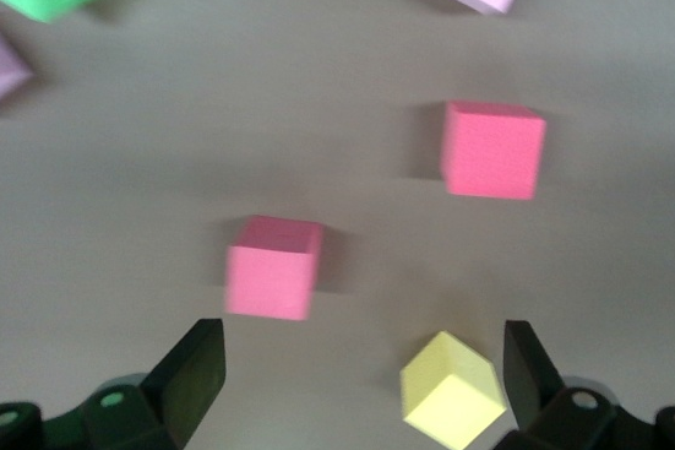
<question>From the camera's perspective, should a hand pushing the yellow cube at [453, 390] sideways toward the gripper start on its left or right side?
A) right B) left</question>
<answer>A</answer>
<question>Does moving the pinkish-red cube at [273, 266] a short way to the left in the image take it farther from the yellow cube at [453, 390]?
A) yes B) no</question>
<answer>A</answer>
